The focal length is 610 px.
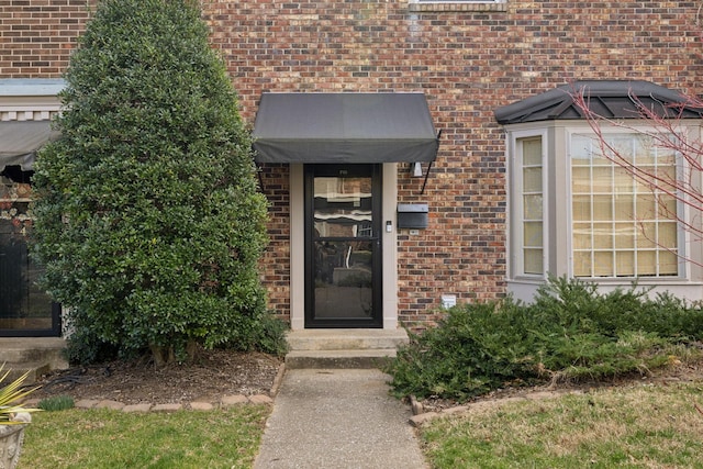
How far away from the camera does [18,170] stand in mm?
7422

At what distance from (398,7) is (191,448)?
603 cm

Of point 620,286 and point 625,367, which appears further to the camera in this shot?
point 620,286

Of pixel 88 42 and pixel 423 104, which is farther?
pixel 423 104

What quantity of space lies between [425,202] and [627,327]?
305 cm

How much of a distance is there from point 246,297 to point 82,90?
102 inches

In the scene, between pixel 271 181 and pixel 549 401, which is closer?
pixel 549 401

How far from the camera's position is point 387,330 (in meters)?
7.84

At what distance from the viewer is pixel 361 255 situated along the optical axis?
26.2 feet

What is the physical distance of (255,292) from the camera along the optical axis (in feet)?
19.5

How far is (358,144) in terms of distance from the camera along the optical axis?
23.0 feet

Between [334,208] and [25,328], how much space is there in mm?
4104

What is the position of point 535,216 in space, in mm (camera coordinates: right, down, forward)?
(2398, -229, 7922)

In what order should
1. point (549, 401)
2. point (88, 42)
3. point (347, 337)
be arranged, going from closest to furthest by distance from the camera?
point (549, 401)
point (88, 42)
point (347, 337)

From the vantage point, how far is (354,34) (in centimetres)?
796

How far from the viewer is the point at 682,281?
771 centimetres

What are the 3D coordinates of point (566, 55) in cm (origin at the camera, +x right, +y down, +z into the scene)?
(284, -237, 803)

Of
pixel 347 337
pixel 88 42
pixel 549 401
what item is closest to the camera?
pixel 549 401

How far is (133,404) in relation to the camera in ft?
18.1

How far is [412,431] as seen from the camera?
4941 millimetres

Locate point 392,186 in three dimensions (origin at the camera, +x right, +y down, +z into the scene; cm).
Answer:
(54, -63, 798)

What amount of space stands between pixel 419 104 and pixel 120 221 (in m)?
3.99

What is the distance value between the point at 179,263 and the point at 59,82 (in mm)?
3453
